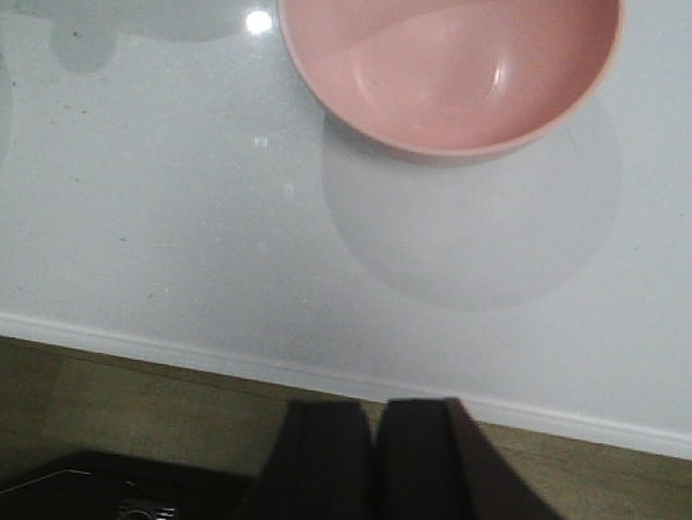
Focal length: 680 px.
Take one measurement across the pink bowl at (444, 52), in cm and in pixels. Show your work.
Physical span ≈ 12.7 cm
Opposite edges: (290, 52), (611, 52)
Apparent span = 611 − 290 = 321 px
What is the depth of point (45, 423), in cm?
106.3
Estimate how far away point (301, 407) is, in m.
0.104
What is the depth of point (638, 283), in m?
0.301
